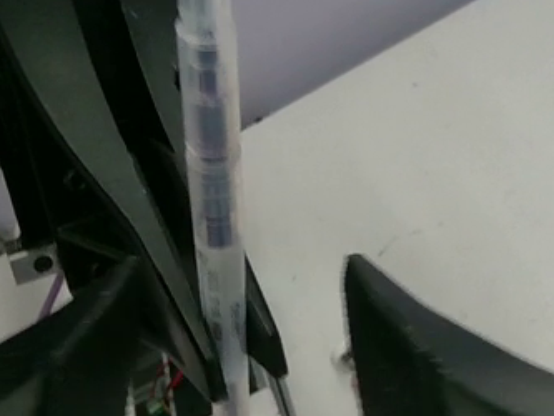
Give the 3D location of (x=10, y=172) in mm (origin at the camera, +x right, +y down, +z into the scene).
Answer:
(-82, -11, 198)

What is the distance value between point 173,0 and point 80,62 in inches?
1.26

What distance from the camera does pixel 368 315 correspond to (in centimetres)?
11.1

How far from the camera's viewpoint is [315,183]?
2.159 feet

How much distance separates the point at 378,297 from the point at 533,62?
59.2 cm

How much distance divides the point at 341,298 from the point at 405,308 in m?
0.453

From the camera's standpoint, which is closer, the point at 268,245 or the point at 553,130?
the point at 553,130

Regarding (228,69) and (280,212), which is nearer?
(228,69)

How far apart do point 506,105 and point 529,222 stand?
0.141 metres

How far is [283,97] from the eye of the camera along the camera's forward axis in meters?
0.815

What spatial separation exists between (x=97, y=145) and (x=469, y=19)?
64.6 cm

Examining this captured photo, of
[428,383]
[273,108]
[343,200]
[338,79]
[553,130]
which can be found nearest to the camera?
[428,383]

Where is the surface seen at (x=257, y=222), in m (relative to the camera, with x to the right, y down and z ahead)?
(-0.021, 0.014, 0.660)

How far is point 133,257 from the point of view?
0.149 meters

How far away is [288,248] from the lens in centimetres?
61.7

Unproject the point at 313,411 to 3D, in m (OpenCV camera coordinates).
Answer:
(0.027, 0.152, 0.499)

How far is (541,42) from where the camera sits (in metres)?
0.649

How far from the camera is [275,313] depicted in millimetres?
574

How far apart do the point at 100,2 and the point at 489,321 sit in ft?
1.290

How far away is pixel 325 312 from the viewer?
553 mm

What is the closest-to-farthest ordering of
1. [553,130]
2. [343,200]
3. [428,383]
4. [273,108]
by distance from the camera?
[428,383], [553,130], [343,200], [273,108]

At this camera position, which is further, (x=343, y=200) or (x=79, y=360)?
(x=343, y=200)

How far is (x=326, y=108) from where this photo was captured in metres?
0.728
